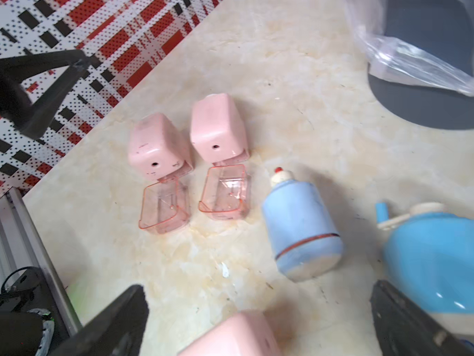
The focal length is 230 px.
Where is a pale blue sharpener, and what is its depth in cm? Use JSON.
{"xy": [301, 227], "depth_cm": 18.2}
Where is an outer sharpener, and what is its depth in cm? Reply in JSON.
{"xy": [157, 145], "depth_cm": 29.0}
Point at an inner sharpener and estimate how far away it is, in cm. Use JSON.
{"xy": [218, 130], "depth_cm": 27.4}
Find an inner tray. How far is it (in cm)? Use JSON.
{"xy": [226, 195], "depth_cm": 31.9}
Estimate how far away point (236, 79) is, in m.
0.433
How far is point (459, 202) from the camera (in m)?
0.240
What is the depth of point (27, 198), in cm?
43.5
